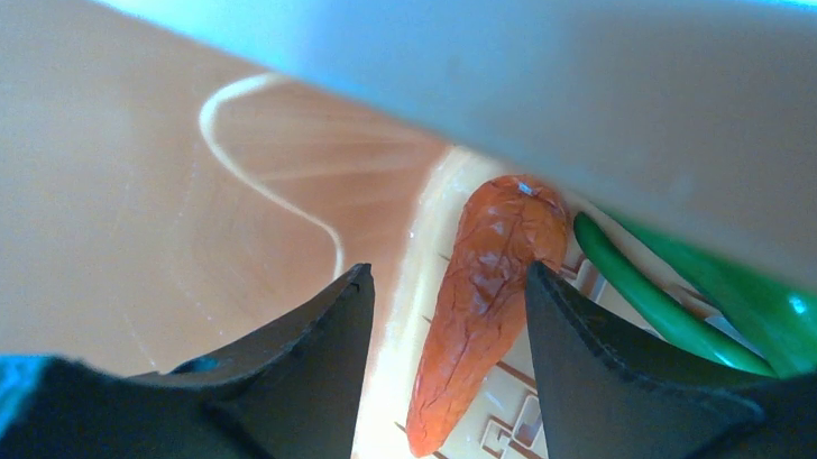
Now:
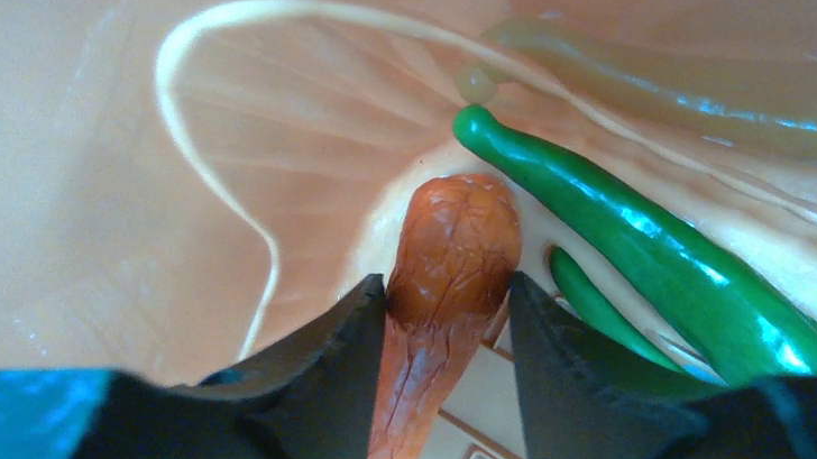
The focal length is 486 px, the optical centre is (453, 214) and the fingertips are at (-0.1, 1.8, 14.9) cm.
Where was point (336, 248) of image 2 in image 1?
[393, 226]
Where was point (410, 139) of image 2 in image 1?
[439, 135]
